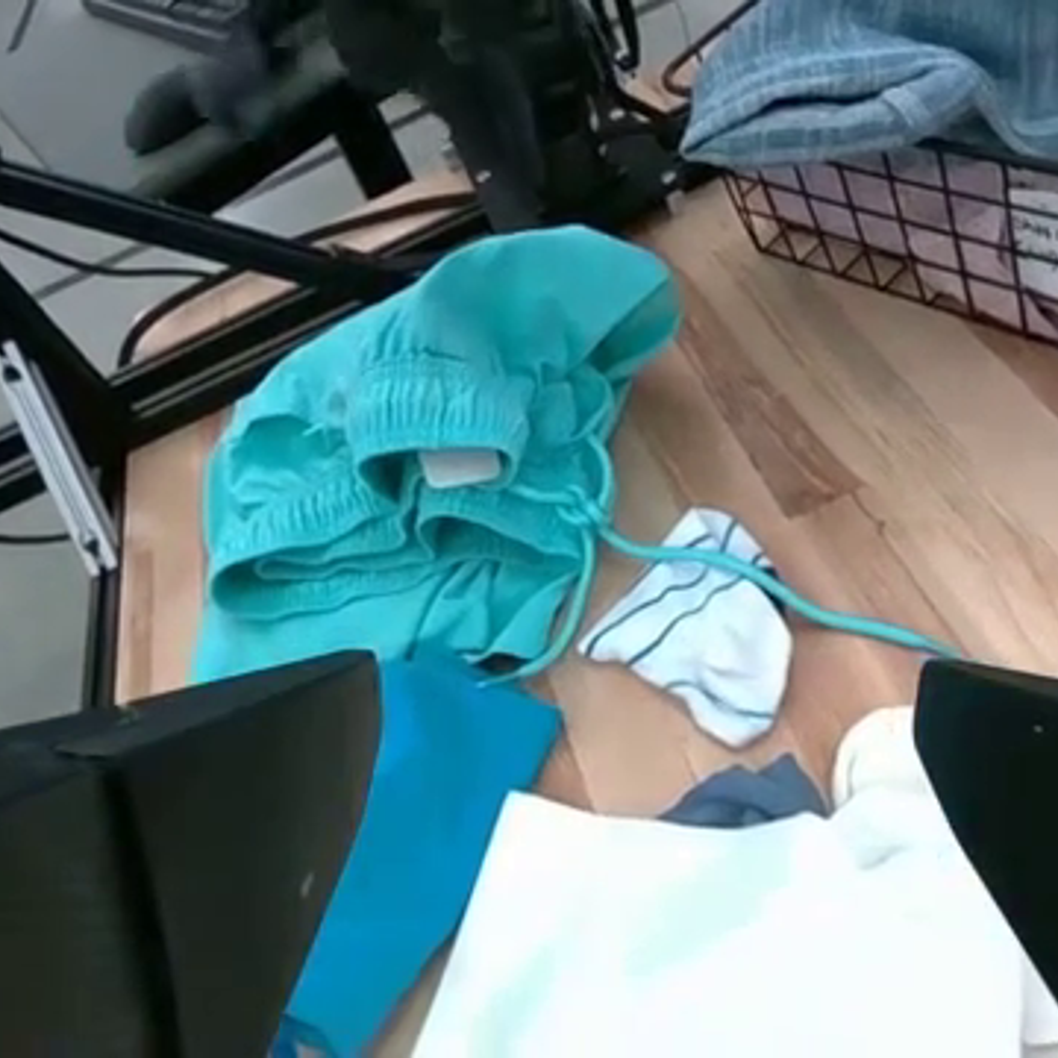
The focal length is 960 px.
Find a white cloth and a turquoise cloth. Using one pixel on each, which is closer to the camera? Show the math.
White cloth: at (695, 627), depth ≈ 42.0 cm
Turquoise cloth: at (380, 562), depth ≈ 48.6 cm
Comparison: 42.0 < 48.6
Closer to the camera: white cloth
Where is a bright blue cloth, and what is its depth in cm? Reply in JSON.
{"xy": [465, 736], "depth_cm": 39.8}
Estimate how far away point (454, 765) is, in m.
0.391
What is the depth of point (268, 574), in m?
0.496
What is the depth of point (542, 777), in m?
0.408
